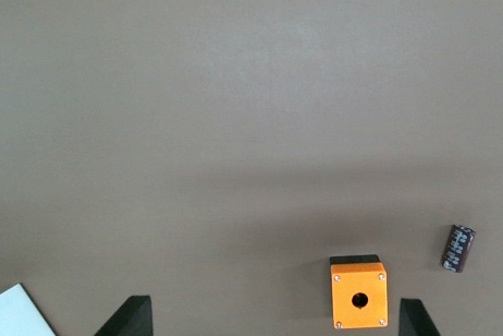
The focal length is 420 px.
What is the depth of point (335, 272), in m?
0.56
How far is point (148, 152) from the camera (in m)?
0.59
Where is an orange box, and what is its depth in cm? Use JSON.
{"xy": [359, 276], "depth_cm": 55.8}
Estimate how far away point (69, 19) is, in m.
0.57
